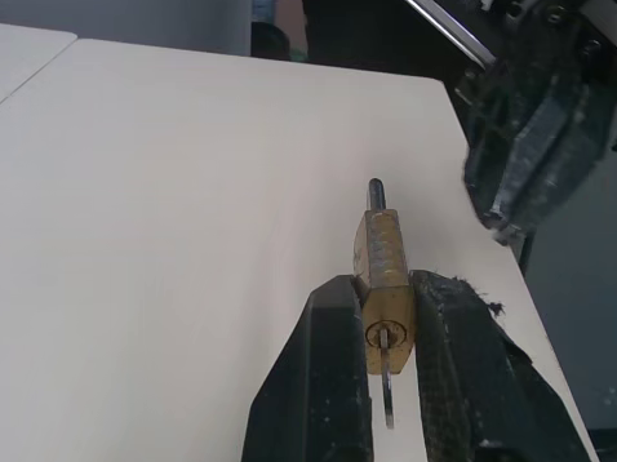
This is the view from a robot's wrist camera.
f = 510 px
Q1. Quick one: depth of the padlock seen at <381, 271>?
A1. Maybe 91 mm.

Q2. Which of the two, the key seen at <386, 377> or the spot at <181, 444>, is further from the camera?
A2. It's the spot at <181, 444>.

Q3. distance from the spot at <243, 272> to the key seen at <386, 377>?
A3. roughly 187 mm

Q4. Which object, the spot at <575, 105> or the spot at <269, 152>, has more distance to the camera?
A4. The spot at <269, 152> is further away.

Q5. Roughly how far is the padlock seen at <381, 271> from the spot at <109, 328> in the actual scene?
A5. 192 mm or so.

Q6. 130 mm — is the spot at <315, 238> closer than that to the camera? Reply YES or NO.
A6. NO

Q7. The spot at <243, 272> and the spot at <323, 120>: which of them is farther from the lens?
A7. I'd go with the spot at <323, 120>.

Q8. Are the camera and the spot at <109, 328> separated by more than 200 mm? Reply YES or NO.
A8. YES

